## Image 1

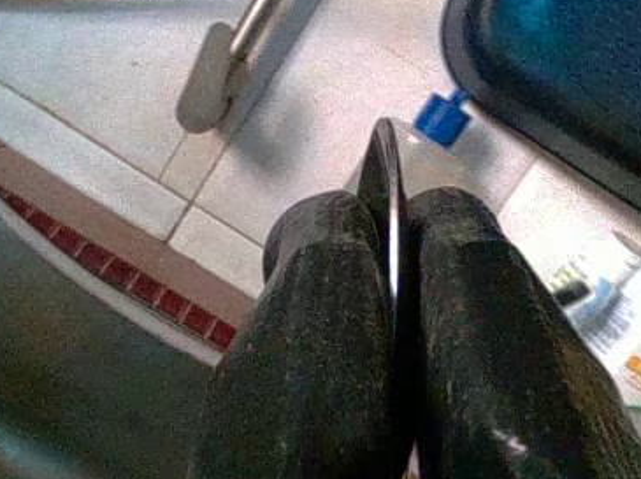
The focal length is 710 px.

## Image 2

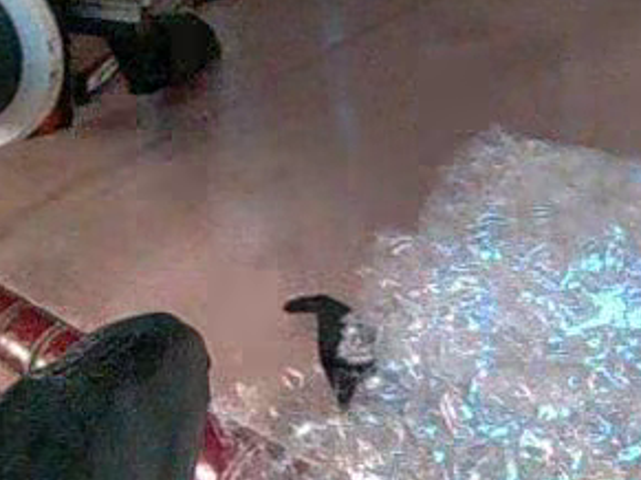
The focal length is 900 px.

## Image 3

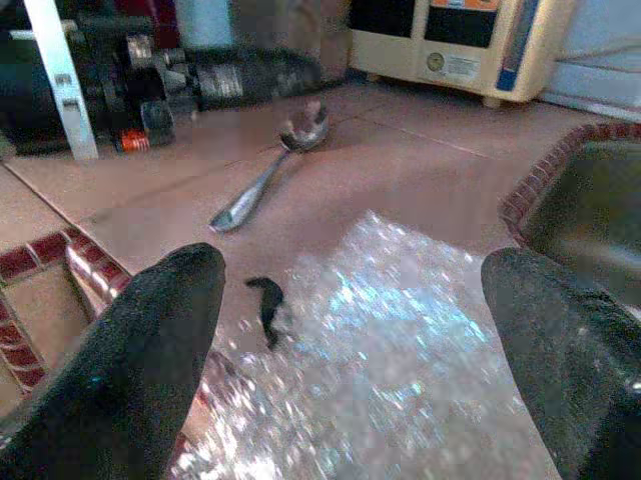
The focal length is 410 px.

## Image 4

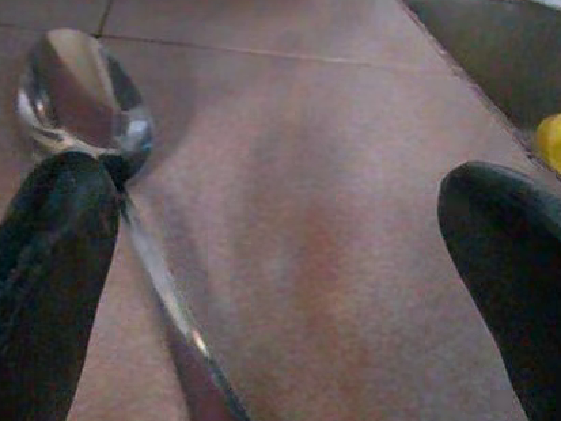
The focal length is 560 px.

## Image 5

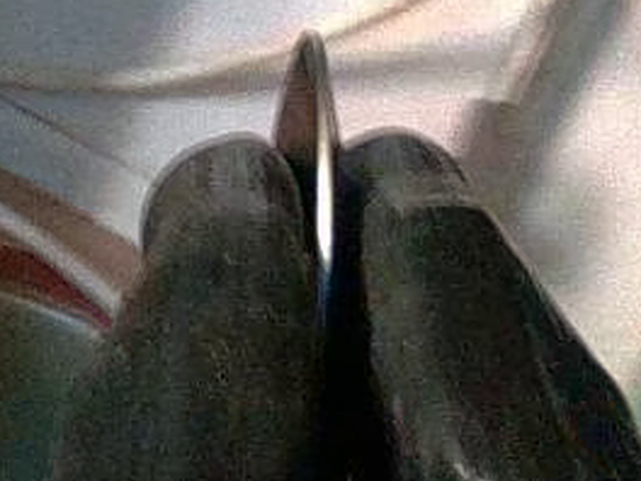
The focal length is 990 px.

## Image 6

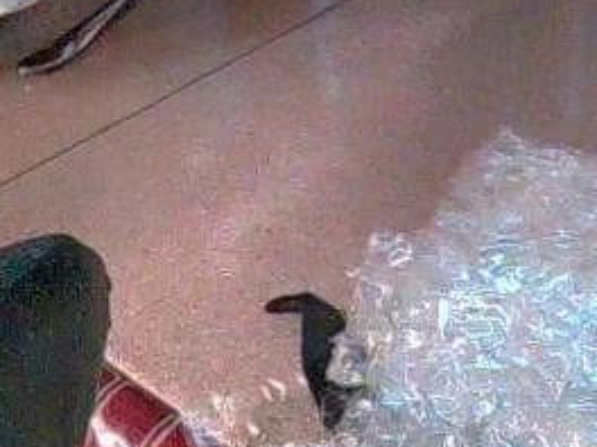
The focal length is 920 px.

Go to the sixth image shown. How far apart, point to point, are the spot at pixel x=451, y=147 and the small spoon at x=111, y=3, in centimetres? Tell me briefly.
Roughly 20.4 cm.
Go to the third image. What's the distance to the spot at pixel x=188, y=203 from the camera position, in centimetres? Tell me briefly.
It's 27.0 cm away.
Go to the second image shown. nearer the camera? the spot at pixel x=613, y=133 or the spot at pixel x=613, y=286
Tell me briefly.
The spot at pixel x=613, y=286 is closer to the camera.
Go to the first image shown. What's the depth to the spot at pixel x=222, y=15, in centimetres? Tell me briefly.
The depth is 47.0 cm.
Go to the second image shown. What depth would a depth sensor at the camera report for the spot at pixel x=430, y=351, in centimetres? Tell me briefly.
About 16.8 cm from the camera.
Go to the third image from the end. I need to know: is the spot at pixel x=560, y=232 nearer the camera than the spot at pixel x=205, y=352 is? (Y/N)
Y
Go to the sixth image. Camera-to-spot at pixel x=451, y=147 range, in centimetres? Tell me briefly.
About 27.7 cm from the camera.
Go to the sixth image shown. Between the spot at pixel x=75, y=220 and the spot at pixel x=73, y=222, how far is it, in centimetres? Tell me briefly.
Just about 0.1 cm.
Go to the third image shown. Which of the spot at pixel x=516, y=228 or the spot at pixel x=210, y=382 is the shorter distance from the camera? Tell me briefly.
That's the spot at pixel x=210, y=382.
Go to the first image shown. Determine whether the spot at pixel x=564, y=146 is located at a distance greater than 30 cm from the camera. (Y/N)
Y
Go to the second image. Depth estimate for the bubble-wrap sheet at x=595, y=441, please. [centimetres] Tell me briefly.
Maybe 14.5 cm.
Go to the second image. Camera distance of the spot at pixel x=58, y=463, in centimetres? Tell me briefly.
7.0 cm, roughly.
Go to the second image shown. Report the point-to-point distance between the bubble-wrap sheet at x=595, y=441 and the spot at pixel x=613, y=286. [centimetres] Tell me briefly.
About 2.8 cm apart.
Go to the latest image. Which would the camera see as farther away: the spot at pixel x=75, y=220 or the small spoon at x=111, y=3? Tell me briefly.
The small spoon at x=111, y=3 is further away.
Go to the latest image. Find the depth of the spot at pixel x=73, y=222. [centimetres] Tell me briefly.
It's about 27.6 cm away.
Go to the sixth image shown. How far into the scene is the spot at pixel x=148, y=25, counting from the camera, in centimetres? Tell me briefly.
39.3 cm from the camera.
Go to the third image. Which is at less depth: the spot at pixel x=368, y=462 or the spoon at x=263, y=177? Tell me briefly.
It looks like the spot at pixel x=368, y=462 is nearer.
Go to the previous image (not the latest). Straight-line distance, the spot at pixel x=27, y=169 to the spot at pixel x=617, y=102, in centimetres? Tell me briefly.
Just about 30.6 cm.
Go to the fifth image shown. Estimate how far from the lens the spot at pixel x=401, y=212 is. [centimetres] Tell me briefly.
Looks like 7.8 cm.
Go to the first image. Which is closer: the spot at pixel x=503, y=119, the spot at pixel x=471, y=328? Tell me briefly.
The spot at pixel x=471, y=328 is nearer the lens.
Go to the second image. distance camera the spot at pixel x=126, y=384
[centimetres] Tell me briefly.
Depth: 8.4 cm.
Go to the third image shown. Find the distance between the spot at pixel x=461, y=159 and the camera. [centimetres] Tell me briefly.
Approximately 33.8 cm.
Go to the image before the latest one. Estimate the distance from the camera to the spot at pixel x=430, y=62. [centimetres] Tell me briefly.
Depth: 48.1 cm.
